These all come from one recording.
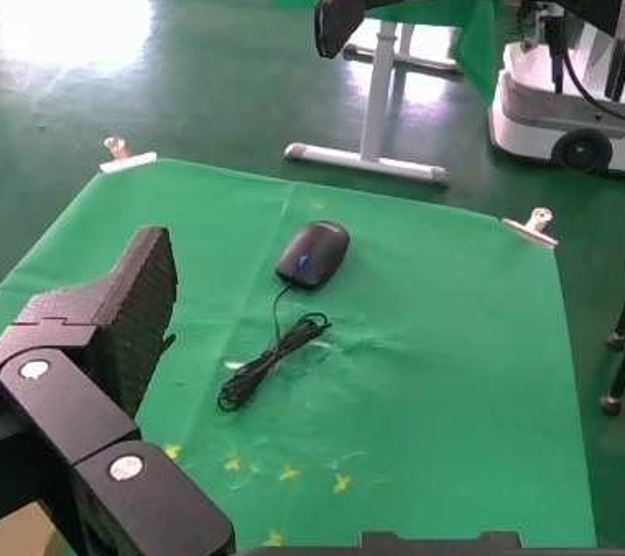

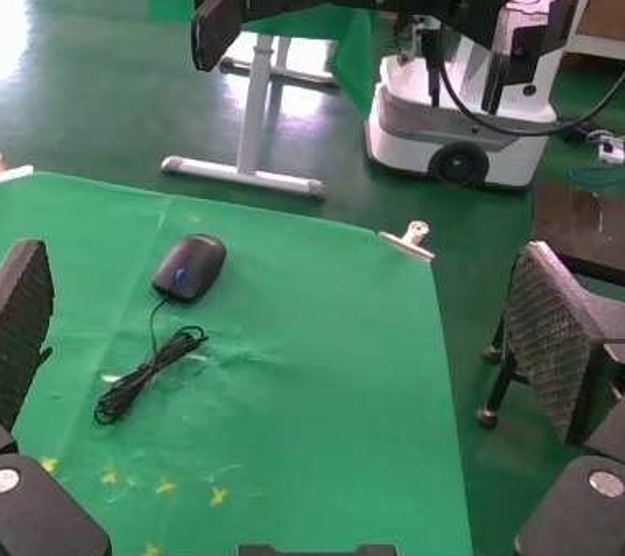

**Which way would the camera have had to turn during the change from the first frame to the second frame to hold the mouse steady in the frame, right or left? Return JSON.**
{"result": "left"}

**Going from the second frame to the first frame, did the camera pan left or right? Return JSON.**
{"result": "left"}

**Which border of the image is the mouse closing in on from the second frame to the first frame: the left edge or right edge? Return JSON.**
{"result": "right edge"}

